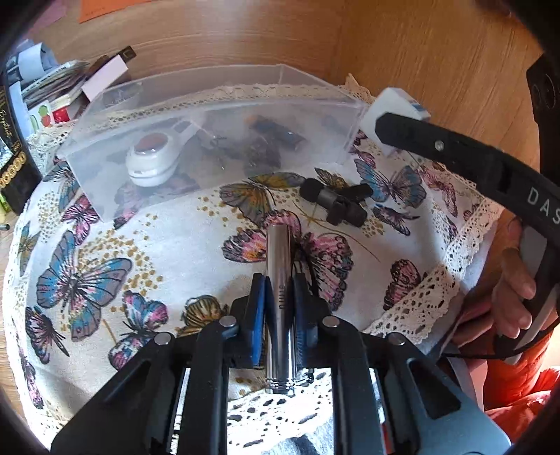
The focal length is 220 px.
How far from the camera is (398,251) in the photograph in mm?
161

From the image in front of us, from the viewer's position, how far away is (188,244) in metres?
0.136

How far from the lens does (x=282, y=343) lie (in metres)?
0.092

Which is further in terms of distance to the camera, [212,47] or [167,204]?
[212,47]

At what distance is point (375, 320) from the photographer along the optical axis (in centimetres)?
12.0

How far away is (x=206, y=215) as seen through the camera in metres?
0.152

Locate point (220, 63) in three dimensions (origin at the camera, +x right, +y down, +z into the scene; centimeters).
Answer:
(-11.1, -30.2, 30.4)

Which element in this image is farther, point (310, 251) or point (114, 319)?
point (310, 251)

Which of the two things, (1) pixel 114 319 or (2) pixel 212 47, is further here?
(2) pixel 212 47

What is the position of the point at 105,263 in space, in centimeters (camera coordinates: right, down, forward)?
(-12.3, 2.6, 11.2)

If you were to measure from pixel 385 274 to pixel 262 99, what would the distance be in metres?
0.153

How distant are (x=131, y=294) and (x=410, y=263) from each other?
208mm

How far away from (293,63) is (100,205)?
0.448 metres

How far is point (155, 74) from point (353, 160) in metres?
0.355

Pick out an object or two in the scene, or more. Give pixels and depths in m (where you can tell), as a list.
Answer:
- butterfly-print cloth [105, 252]: 0.115 m
- clear plastic bin [217, 105]
- silver metal cylinder [279, 280]: 0.115 m

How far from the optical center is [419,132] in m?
0.083

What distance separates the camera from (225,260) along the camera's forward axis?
0.134m

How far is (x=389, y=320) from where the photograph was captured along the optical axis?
120 millimetres
